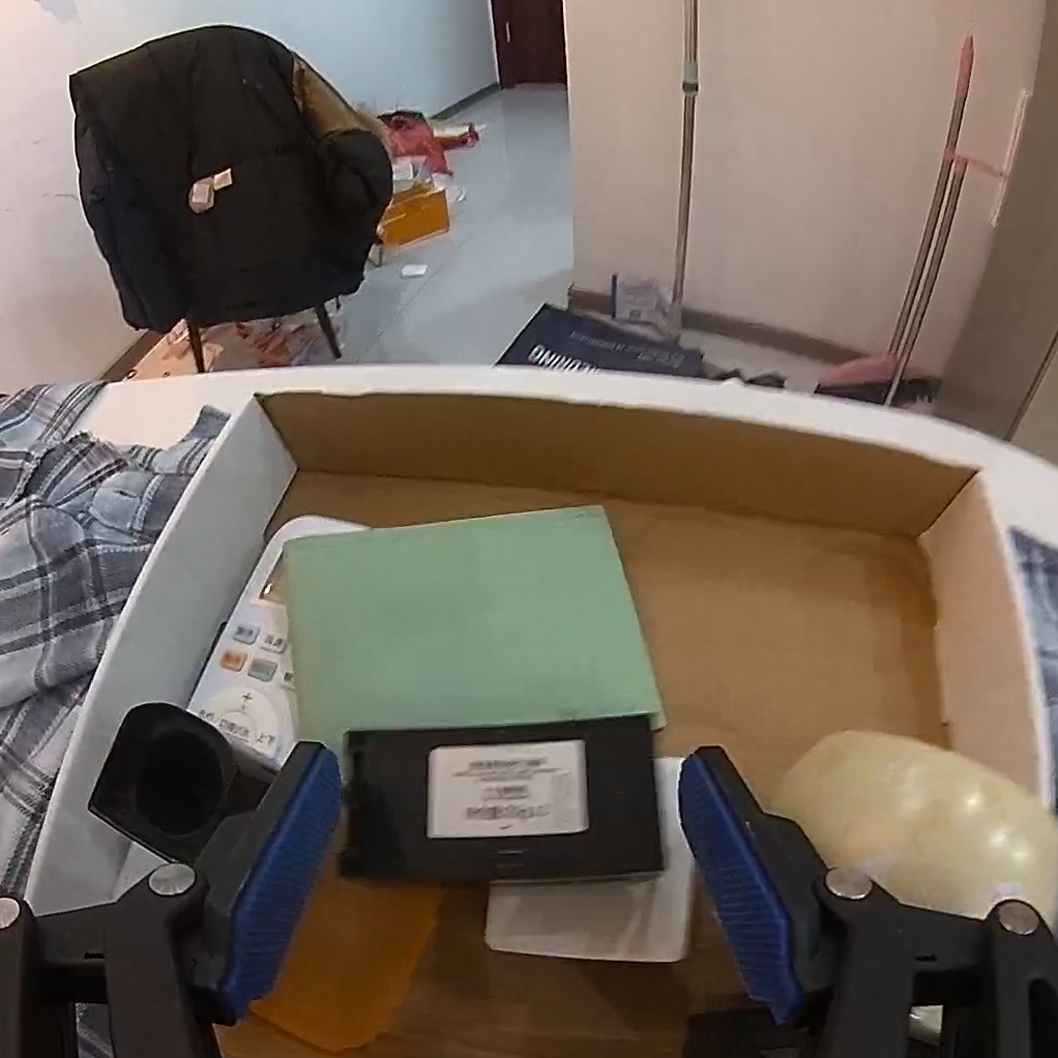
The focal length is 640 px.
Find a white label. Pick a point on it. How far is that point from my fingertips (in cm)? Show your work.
Where the fingertips would meet: at (508, 765), depth ≈ 12.9 cm
White label: at (486, 788), depth ≈ 12.4 cm
Forward = object depth - fingertip depth = 12.4 - 12.9 = -0.5 cm
Right of the fingertips ≈ -0.5 cm
Down from the fingertips ≈ 0.4 cm
Total distance = √(forward² + right² + down²) = √((-0.5)² + (-0.5)² + 0.4²) = 0.8 cm
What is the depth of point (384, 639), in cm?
16.3
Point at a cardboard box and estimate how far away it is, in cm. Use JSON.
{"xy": [814, 583], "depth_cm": 18.0}
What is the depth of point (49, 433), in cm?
27.3
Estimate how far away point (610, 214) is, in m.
1.251
